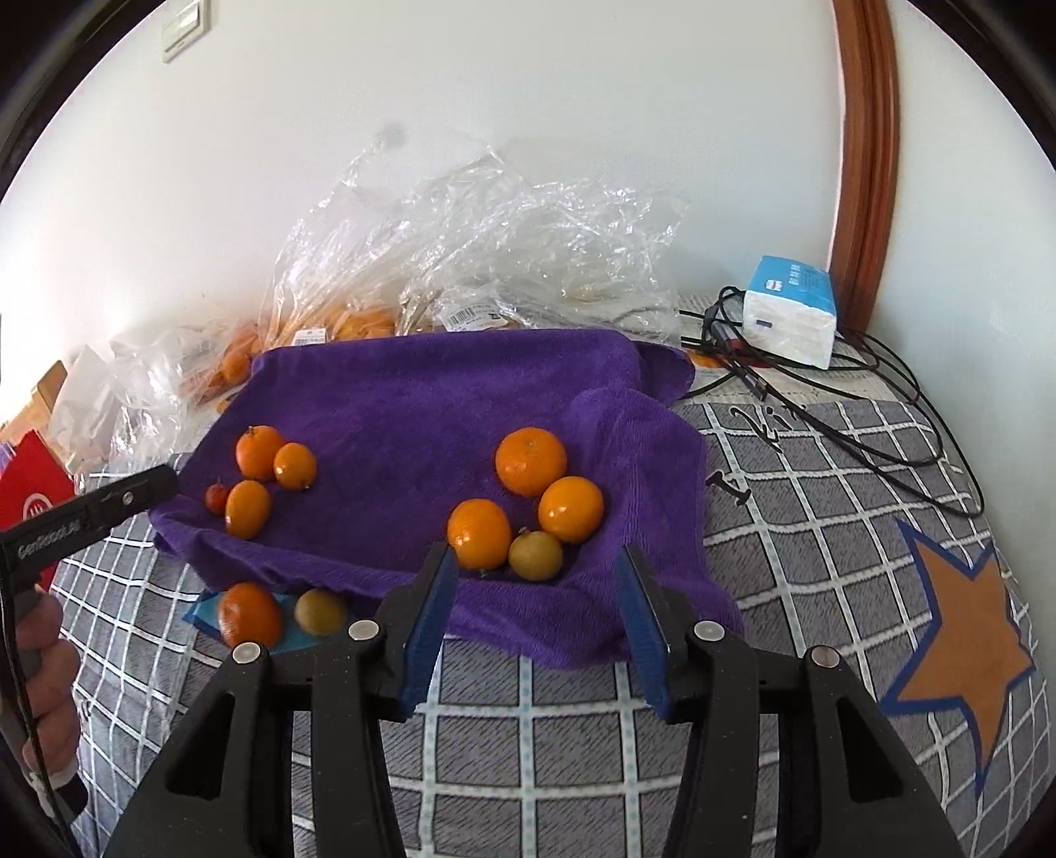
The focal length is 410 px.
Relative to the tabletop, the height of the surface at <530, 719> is 0 in.
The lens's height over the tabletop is 7 in.
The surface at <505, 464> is 1 in above the tabletop.
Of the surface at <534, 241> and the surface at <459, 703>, the surface at <459, 703> is lower.
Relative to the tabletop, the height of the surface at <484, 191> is 5 in.
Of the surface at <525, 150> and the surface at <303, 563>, the surface at <525, 150> is higher.
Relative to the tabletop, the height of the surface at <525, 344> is 1 in.
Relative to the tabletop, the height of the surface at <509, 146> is 7 in.
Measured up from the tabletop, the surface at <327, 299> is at 2 in.
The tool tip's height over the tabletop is 3 in.
